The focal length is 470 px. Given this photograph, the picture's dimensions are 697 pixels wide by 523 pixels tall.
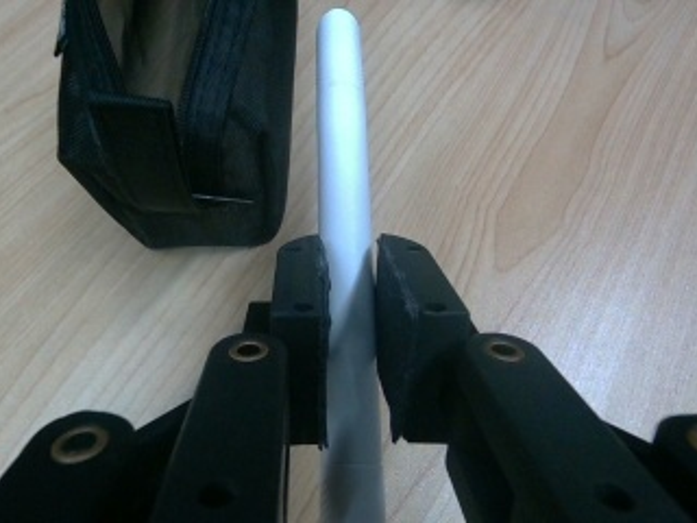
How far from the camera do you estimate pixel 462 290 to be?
0.174 metres

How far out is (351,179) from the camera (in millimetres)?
111

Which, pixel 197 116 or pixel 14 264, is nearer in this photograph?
pixel 197 116

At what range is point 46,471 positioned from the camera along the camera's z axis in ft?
0.168

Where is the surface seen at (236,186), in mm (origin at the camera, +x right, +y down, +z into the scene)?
(-34, -23, 141)

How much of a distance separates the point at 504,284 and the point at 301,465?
94mm

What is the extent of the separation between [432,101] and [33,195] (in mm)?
177

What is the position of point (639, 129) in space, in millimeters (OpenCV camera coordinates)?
(122, -56, 211)

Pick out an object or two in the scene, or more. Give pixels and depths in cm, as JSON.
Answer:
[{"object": "white pen", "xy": [345, 186], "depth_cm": 11.0}]

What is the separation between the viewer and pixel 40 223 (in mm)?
180

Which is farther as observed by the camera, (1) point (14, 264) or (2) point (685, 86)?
(2) point (685, 86)

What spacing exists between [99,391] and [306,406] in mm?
107

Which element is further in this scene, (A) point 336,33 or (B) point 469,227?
(B) point 469,227

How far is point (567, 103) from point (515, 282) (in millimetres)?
94

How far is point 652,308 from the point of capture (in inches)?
6.85

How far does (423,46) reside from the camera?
0.758ft

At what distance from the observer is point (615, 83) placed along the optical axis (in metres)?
0.223

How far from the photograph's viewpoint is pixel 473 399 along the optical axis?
70mm
